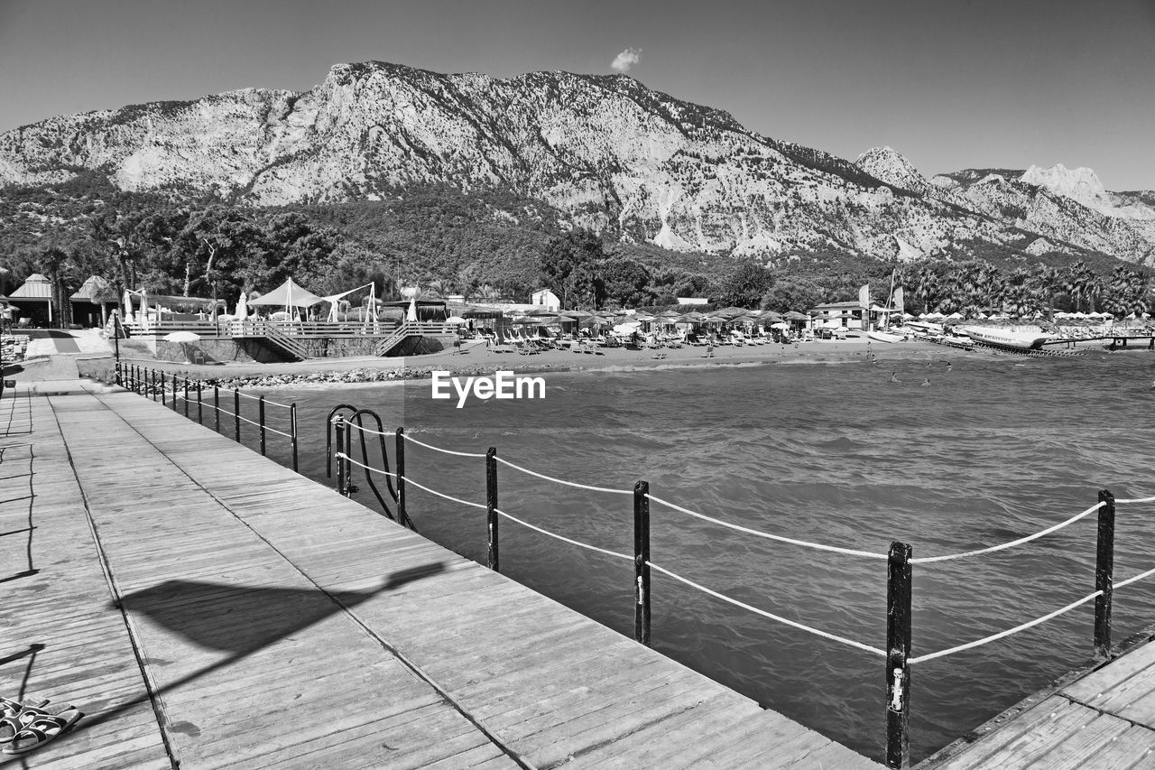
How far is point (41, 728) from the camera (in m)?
3.12
